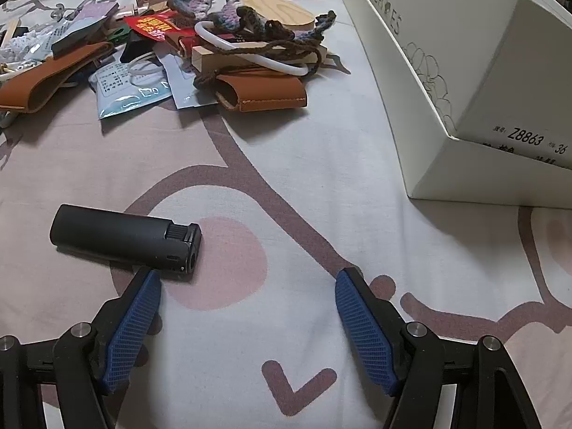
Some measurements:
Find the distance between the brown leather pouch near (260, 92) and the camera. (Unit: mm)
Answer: It's roughly 145 mm from the lens.
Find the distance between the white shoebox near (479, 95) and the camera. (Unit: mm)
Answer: It's roughly 76 mm from the lens.
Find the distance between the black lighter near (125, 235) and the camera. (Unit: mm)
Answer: It's roughly 117 mm from the lens.
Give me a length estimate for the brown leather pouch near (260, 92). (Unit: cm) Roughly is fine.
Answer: Maybe 5 cm.
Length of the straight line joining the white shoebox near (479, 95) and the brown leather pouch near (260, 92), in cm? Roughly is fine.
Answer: Approximately 11 cm.
